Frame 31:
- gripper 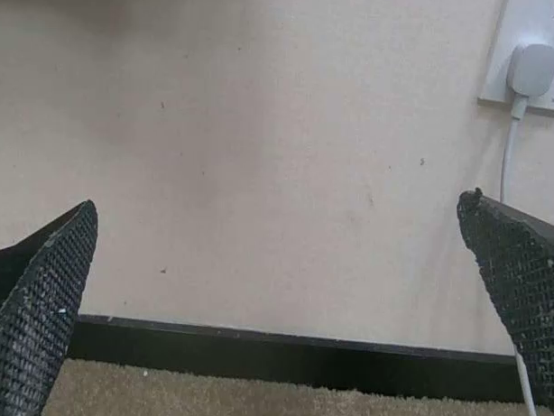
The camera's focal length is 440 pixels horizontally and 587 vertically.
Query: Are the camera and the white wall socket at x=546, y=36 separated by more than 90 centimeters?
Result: no
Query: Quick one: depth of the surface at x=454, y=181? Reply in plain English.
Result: The camera is 50.3 centimeters from the surface at x=454, y=181.
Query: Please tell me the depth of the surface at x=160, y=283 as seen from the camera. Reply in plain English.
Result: Its depth is about 53.0 centimeters.
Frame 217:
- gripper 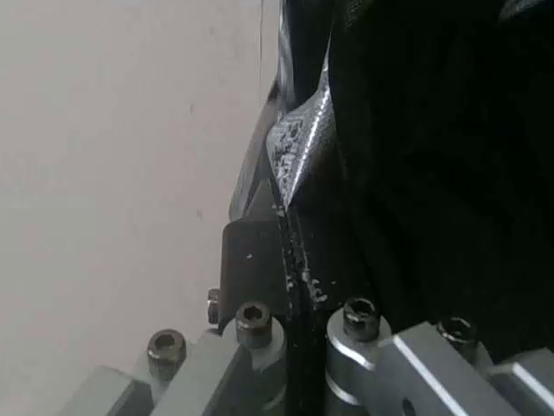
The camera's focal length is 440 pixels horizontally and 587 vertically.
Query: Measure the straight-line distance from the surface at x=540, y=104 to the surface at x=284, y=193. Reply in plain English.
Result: Just about 8.4 centimeters.
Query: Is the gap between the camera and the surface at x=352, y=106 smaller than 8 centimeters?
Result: no
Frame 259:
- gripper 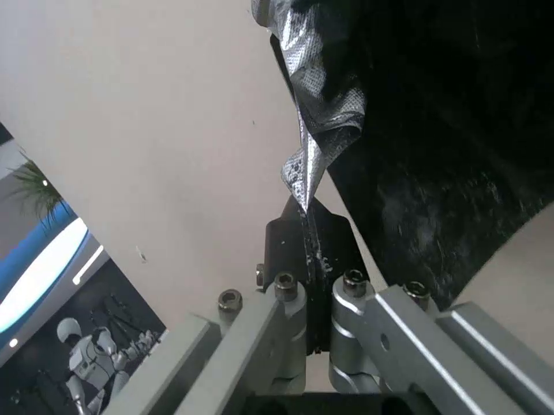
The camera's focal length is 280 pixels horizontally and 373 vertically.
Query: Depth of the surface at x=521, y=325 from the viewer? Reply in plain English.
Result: It's roughly 43.8 centimeters from the lens.
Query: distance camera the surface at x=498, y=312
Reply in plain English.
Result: The depth is 44.9 centimeters.
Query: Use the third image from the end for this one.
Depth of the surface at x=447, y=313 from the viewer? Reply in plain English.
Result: It's roughly 57.7 centimeters from the lens.
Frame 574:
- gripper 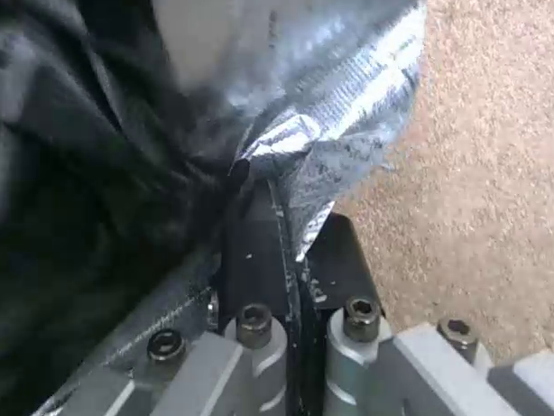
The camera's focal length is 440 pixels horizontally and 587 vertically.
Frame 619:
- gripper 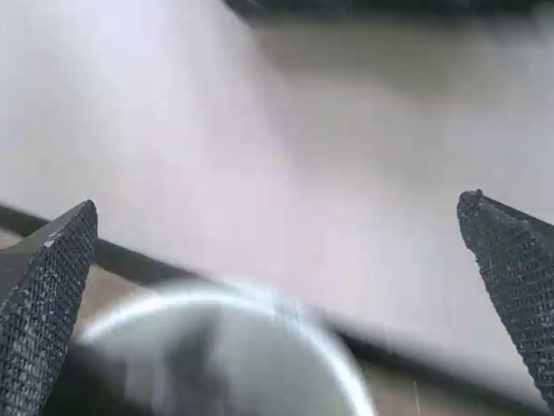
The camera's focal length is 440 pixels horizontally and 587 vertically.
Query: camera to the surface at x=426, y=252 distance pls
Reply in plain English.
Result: Around 56.6 centimeters.
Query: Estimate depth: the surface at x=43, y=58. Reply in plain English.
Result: Somewhere near 69.6 centimeters.
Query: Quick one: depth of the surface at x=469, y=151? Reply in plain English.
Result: About 49.7 centimeters.
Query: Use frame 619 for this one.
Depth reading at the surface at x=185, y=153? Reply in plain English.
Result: It's about 65.6 centimeters away.
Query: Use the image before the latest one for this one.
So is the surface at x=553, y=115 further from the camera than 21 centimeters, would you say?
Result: yes
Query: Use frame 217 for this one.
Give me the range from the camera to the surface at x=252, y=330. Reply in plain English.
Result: Around 9.3 centimeters.
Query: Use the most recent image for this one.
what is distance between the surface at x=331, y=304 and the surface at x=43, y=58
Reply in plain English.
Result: ~55.5 centimeters
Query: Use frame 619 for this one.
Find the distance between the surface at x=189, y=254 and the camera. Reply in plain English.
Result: Roughly 73.8 centimeters.
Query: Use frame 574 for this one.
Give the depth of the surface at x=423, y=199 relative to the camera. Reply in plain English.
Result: Around 34.8 centimeters.
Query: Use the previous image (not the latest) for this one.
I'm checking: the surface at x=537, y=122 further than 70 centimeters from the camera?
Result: no
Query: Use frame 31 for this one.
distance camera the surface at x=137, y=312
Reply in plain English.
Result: Looks like 54.4 centimeters.
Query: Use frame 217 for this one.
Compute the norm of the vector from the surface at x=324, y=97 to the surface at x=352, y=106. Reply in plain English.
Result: Estimated: 0.9 centimeters.
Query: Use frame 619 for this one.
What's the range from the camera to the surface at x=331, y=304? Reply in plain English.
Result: 66.0 centimeters, roughly.
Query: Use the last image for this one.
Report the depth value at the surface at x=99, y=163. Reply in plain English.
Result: About 74.1 centimeters from the camera.
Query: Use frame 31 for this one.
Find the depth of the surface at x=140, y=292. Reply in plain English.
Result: About 53.4 centimeters.
